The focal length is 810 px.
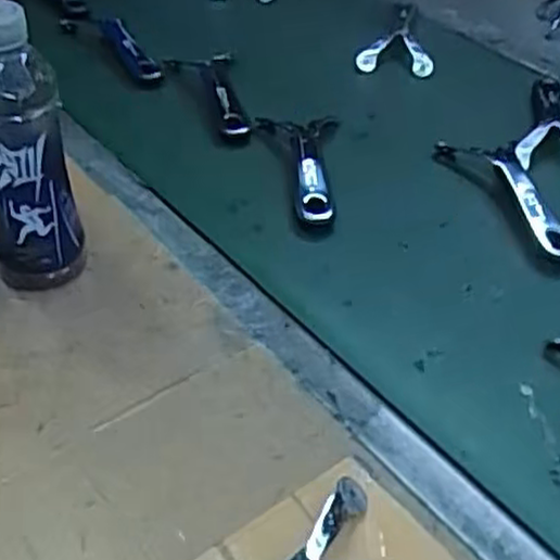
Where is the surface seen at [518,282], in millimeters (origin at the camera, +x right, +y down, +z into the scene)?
(192, 2, 642)

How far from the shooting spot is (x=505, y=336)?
1.955 feet

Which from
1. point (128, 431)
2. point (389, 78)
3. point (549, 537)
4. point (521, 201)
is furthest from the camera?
point (389, 78)

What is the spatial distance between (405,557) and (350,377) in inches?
5.77

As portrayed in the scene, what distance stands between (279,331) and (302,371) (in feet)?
0.144

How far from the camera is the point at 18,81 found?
56.7cm

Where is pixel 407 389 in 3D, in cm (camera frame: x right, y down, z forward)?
(8.9, 7.6, 56.1)

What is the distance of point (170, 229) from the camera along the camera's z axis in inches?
28.20

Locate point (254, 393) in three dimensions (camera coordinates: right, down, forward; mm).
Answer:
(-17, 80, 572)

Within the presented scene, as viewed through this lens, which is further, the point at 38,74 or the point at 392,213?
the point at 392,213

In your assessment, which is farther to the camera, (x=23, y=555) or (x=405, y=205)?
(x=405, y=205)

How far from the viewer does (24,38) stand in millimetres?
556

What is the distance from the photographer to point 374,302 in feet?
2.042

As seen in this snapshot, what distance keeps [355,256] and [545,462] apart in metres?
0.235

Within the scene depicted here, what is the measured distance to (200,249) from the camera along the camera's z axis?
699 mm

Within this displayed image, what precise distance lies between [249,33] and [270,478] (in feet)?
2.984

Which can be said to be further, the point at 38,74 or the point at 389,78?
the point at 389,78

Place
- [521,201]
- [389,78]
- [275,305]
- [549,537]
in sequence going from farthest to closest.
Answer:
[389,78] > [521,201] > [275,305] > [549,537]

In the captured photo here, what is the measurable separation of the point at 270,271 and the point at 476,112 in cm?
46.8

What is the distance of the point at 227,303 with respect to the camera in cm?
63.6

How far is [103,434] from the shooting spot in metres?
0.548

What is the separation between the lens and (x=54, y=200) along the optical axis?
61.2 cm

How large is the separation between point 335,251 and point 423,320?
0.113 metres
